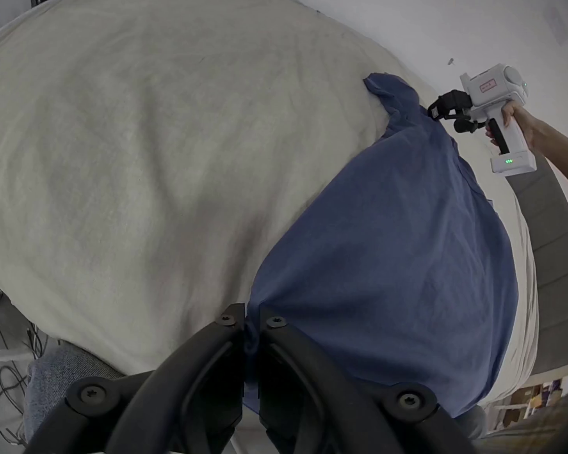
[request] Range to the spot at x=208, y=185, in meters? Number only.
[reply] 0.142
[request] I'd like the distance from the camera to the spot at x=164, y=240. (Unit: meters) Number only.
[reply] 0.119
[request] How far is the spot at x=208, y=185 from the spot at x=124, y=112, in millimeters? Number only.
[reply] 99
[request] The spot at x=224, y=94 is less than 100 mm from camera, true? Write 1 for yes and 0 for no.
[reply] 0
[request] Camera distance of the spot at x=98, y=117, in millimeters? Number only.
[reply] 119
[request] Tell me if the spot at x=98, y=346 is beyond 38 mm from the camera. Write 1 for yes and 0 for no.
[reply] 1
